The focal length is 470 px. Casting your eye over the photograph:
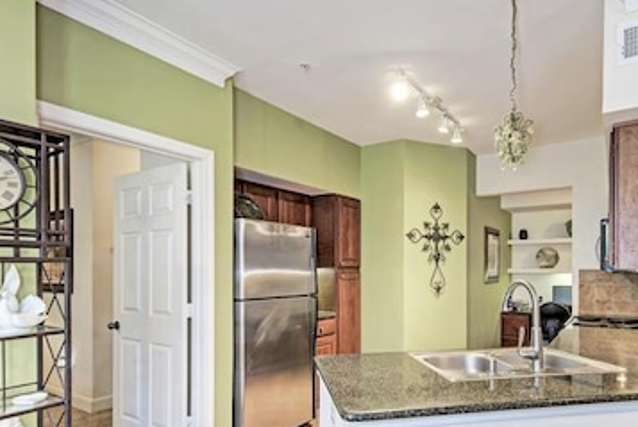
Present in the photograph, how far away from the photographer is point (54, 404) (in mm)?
1650

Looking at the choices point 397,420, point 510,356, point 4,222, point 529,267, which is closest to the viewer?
point 397,420

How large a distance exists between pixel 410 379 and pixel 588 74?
8.07 feet

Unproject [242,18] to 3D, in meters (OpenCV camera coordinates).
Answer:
(-0.37, -0.98, 2.58)

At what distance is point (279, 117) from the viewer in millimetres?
3904

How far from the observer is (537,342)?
76.4 inches

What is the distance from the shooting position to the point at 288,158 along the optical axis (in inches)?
156

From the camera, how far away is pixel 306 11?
248 centimetres

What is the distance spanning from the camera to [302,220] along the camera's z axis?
4.72 m

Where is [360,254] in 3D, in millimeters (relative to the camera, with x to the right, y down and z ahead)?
(447, 448, 4800)

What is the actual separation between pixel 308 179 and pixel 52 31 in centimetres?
220

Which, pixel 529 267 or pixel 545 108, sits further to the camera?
pixel 529 267

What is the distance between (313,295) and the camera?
385 cm

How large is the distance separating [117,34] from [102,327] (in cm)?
290

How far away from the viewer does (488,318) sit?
18.1 ft

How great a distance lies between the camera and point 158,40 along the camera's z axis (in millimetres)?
2762

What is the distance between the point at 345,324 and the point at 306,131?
1.89 metres

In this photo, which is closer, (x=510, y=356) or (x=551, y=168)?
(x=510, y=356)

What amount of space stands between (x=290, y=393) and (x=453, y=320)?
205 cm

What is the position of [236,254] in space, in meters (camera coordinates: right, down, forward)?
(-0.55, 0.30, 3.27)

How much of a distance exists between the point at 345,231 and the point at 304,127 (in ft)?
3.65

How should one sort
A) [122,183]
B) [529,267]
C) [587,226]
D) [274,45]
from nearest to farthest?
[274,45]
[122,183]
[587,226]
[529,267]

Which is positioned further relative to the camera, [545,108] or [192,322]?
[545,108]
